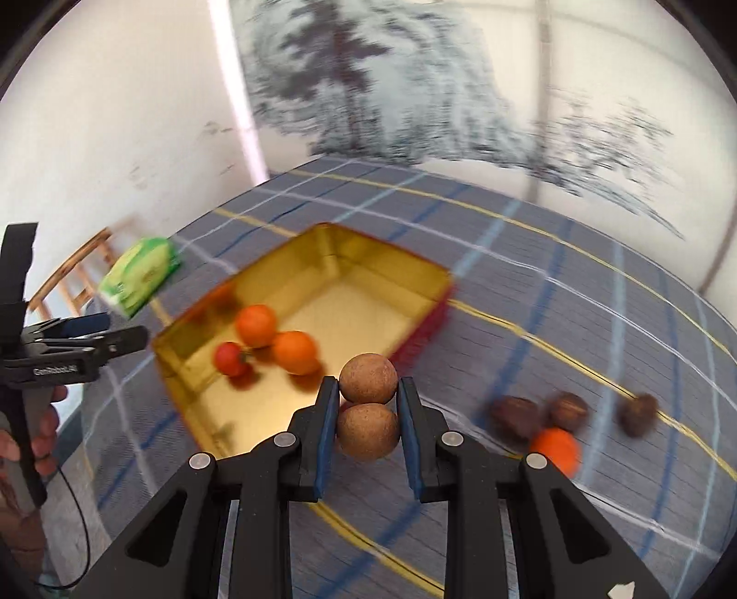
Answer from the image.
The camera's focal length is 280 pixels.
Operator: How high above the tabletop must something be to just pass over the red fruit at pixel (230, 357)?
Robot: 2.7 centimetres.
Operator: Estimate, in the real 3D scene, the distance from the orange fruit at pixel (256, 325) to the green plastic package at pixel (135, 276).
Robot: 25.6 centimetres.
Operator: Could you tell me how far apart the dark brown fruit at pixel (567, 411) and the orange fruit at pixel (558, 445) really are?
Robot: 3.5 centimetres.
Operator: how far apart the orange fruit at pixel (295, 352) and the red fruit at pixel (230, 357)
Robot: 6.3 centimetres.
